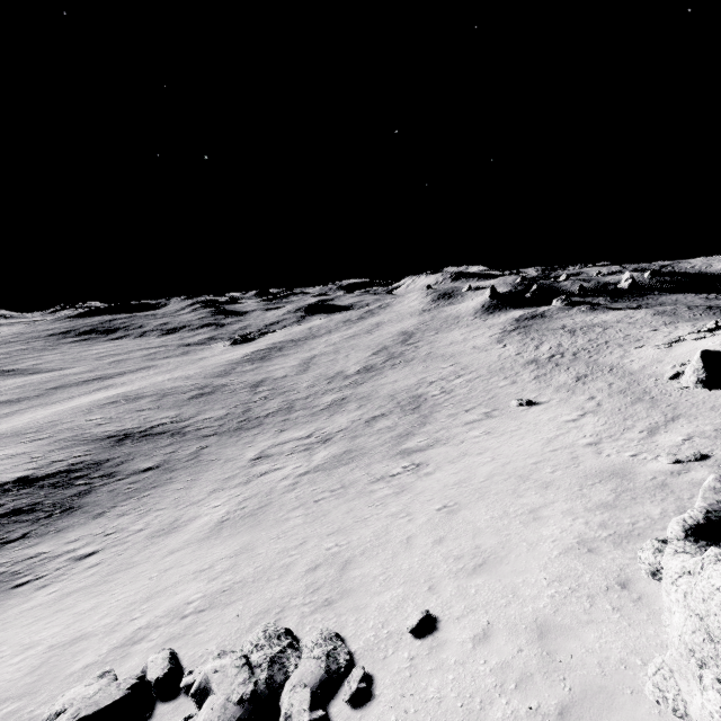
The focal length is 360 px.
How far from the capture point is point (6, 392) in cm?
7969

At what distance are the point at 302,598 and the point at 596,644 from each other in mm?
7184

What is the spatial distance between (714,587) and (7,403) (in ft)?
316

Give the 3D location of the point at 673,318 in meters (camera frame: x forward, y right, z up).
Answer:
(44.19, 38.32, 5.18)

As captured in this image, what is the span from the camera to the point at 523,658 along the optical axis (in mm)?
6598

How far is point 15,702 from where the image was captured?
898 cm

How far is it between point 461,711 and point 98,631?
11438mm

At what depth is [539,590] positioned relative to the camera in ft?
27.0

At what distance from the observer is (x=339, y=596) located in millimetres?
9945

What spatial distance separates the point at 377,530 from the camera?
13.4 meters

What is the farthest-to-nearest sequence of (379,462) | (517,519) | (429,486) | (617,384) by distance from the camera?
(617,384) > (379,462) > (429,486) > (517,519)

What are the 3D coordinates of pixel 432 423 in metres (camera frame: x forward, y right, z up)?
(28.09, 5.57, -4.87)

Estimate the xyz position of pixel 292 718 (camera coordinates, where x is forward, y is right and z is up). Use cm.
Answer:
(625, -118, -621)

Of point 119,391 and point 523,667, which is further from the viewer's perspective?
point 119,391

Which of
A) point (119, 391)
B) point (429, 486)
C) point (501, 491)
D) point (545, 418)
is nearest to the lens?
point (501, 491)

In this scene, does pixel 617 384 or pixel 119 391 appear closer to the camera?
pixel 617 384

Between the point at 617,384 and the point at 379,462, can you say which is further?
the point at 617,384

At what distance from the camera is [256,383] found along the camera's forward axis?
5269cm

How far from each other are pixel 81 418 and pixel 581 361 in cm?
5334

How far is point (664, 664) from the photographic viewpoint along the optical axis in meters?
5.39

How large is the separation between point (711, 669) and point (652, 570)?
10.6 ft

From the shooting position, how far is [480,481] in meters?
15.6

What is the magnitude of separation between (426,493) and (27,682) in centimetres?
1351
